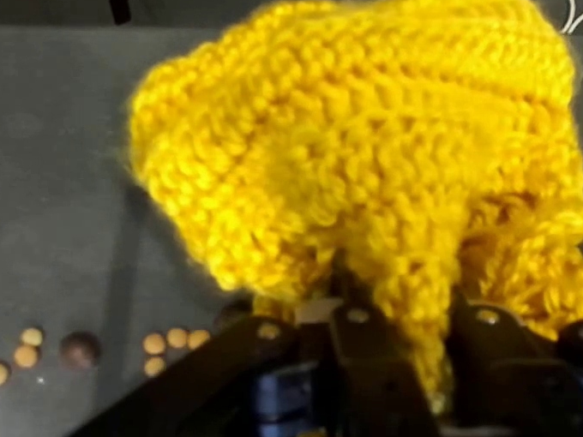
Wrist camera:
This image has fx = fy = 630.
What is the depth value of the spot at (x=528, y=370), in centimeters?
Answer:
Close to 10.3 cm.
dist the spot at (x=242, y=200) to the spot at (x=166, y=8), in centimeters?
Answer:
Somewhere around 110.2 cm.
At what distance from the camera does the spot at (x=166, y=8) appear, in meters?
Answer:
1.153 m from the camera.
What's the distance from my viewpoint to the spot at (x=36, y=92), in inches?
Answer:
Somewhere near 6.9 in.
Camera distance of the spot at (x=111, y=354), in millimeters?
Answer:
I'd estimate 167 mm.
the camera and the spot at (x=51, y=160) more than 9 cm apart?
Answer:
Yep
